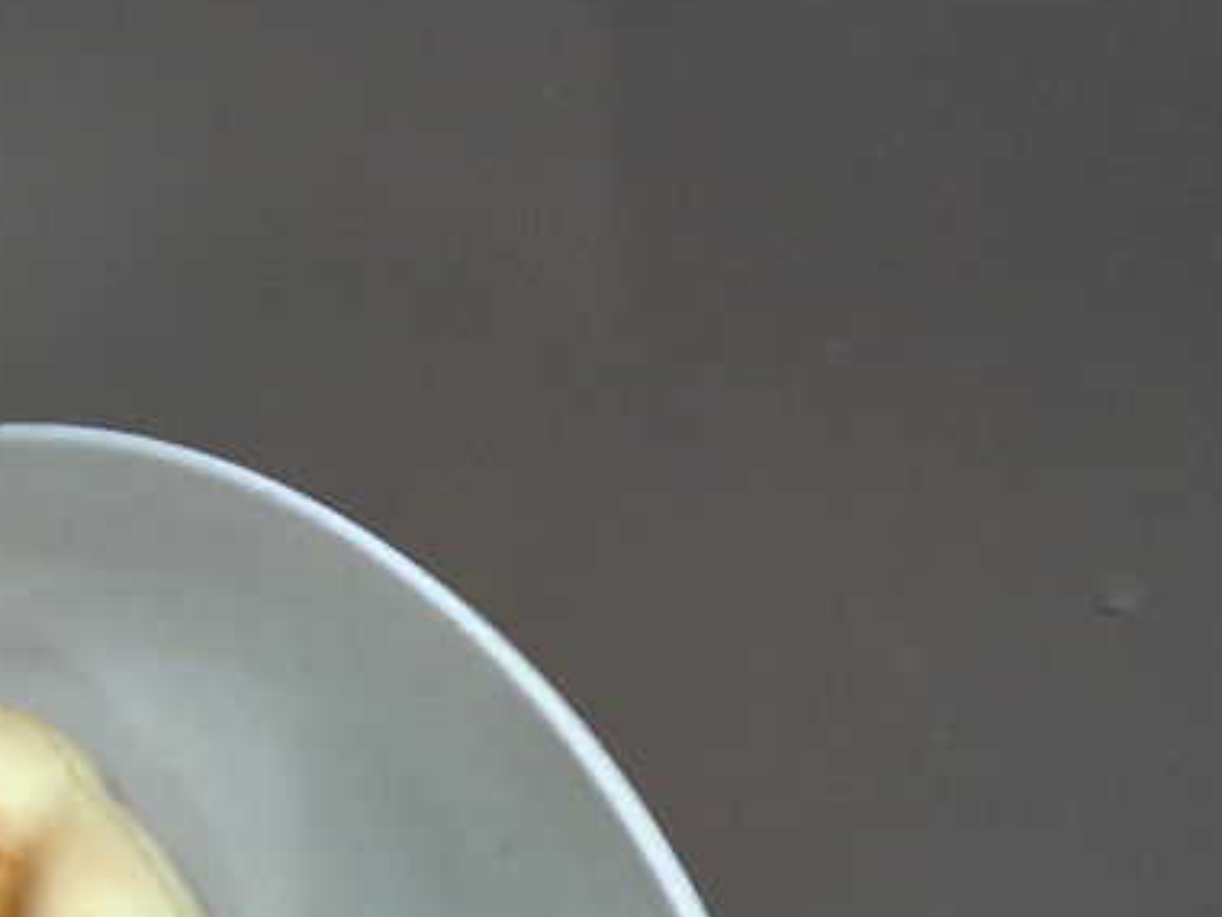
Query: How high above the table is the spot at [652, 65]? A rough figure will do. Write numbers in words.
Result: Zero centimetres
